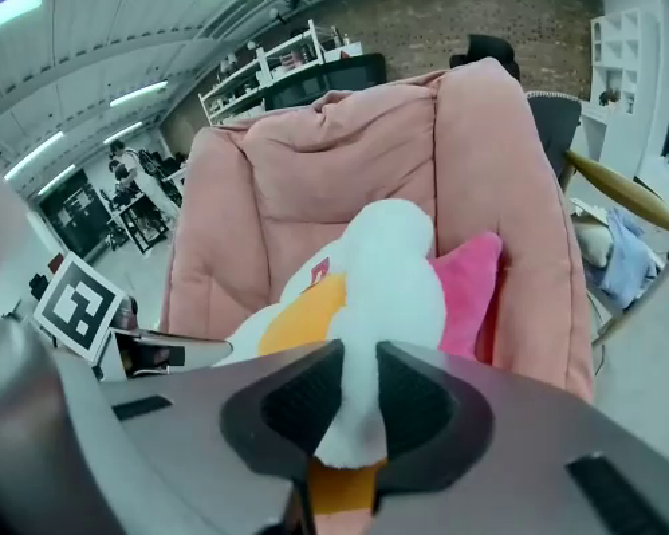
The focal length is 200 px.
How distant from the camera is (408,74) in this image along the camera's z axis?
192.4 cm

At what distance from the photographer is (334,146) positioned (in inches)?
11.83

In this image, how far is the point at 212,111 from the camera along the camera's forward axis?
319.2 cm

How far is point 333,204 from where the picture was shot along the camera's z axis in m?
0.35

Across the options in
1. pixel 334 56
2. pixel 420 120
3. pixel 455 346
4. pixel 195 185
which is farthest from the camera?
pixel 334 56

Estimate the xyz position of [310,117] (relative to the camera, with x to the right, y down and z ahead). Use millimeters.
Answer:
(-49, -255, 294)

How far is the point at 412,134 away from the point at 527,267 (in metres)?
0.26

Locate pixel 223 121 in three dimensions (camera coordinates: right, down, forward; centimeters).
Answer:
(-225.6, -272.1, 314.7)

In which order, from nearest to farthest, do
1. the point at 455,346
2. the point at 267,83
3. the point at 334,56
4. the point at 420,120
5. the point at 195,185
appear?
1. the point at 455,346
2. the point at 420,120
3. the point at 195,185
4. the point at 334,56
5. the point at 267,83

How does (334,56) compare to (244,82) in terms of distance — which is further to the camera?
(244,82)

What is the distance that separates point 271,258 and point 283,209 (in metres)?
0.10

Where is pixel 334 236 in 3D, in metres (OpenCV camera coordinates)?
(-0.001, -0.060, 0.394)

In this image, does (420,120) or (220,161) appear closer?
(420,120)

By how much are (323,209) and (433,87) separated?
0.954 ft

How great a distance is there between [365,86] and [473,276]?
0.69m

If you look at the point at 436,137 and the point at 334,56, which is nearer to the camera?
the point at 436,137

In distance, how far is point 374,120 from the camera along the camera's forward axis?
0.863ft

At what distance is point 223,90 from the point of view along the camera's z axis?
2833 mm

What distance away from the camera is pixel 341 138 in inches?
11.36

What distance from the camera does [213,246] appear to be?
35.6cm

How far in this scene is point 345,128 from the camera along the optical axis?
0.912 ft

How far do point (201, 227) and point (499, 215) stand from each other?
0.47 metres

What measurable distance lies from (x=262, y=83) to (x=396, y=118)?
11.861 ft
